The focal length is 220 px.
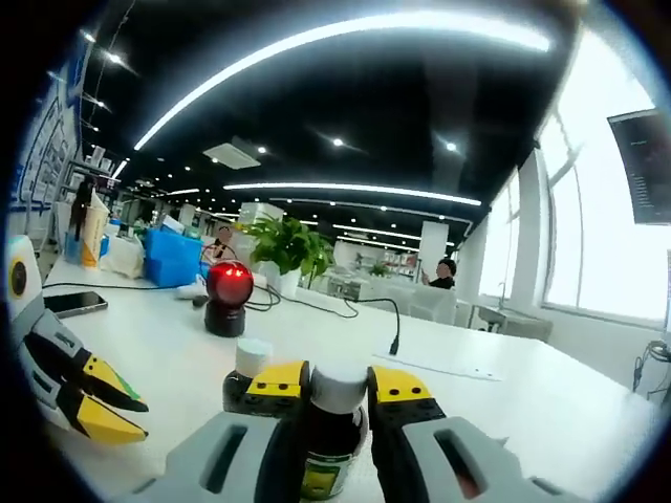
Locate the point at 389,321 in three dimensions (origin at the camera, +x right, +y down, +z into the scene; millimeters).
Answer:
(160, 230, 766)

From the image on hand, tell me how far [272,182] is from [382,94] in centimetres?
318.1

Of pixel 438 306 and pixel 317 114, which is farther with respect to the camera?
pixel 317 114

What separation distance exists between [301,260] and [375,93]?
228.8 centimetres

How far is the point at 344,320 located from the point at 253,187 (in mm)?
4870

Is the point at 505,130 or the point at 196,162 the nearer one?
the point at 505,130

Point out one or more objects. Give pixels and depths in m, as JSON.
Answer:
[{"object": "white-capped medicine bottle", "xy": [333, 430], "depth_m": 0.084}]

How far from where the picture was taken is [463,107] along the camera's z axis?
1843mm

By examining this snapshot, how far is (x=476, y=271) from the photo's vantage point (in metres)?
3.849

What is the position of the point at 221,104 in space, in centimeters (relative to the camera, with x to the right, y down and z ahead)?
(-175.4, -218.2, 221.5)

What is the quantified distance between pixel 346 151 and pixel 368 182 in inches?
38.55

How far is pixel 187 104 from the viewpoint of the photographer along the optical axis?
185.1cm

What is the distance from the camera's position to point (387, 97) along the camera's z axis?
6.691 feet

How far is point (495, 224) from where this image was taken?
328.4 cm

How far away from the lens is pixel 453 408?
0.776 ft

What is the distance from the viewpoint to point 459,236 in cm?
533.6

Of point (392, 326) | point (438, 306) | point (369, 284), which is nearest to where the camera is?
point (392, 326)

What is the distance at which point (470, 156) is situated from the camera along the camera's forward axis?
2652 millimetres
